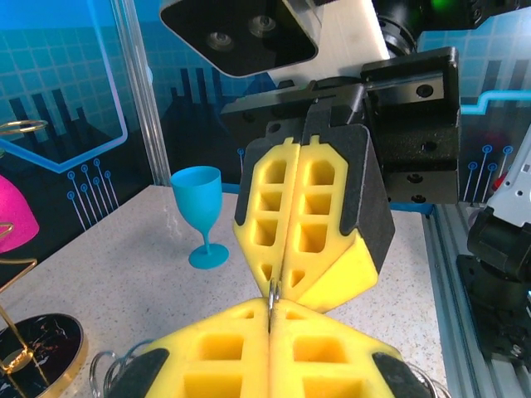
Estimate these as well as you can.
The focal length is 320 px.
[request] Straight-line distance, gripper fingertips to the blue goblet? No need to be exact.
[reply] roughly 43 cm
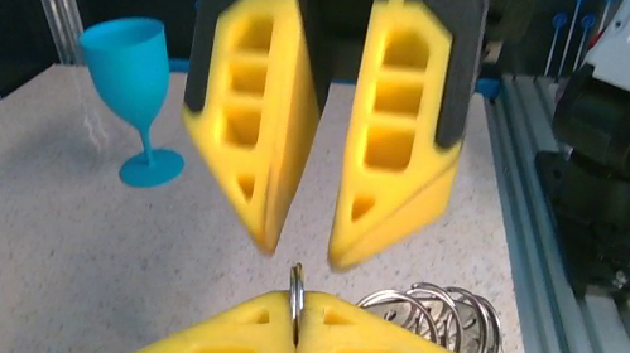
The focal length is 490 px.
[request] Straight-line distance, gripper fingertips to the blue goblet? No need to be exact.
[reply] roughly 43 cm
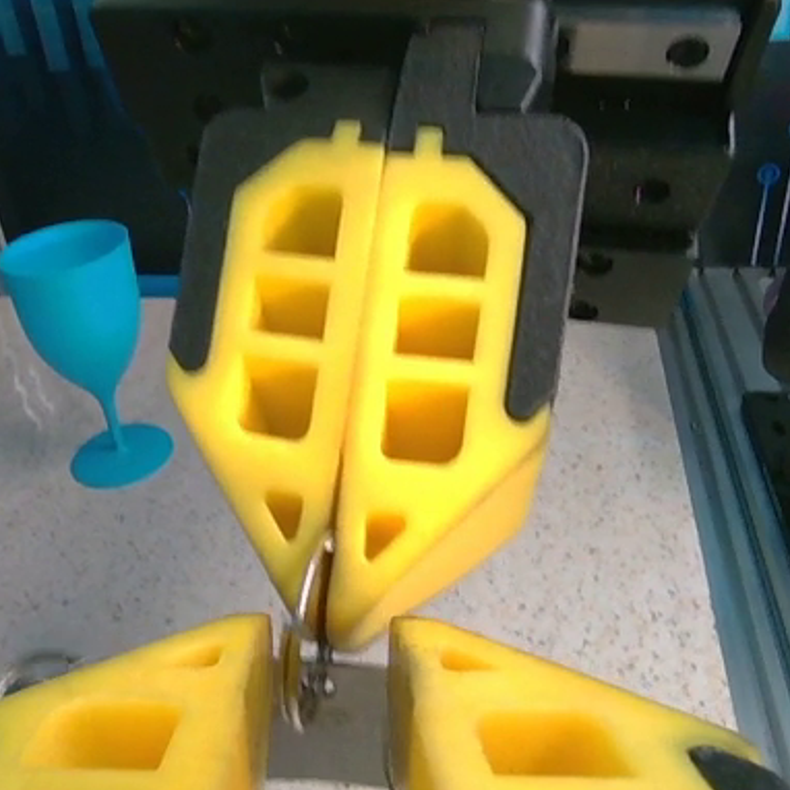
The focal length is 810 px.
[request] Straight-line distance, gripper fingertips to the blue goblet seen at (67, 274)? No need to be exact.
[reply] roughly 42 cm
